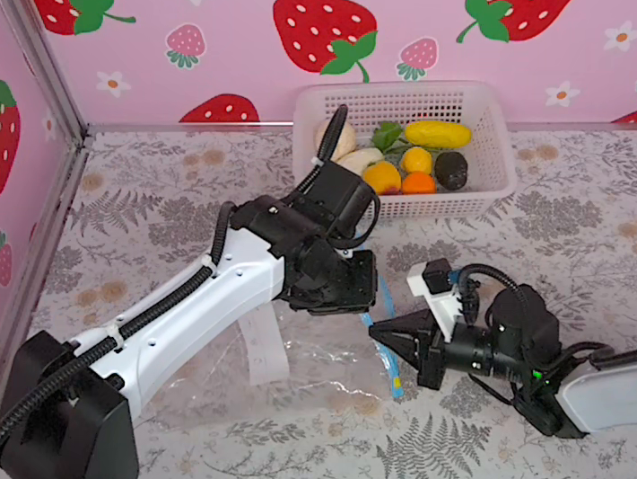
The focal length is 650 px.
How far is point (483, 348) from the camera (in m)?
0.765
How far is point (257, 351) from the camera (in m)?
0.893
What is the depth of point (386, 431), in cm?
88.2
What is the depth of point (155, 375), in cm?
48.7
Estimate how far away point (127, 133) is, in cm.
123.8
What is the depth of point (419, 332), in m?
0.780
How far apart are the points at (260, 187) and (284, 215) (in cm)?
56.6
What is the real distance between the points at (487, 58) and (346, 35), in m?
0.252
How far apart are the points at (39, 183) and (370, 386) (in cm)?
74.7
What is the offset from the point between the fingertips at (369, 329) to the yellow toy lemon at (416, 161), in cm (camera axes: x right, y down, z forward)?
8.9, -22.7, 30.0
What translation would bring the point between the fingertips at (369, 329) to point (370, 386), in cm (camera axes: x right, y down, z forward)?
0.2, 7.5, 0.7
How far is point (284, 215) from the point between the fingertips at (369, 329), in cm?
28.8
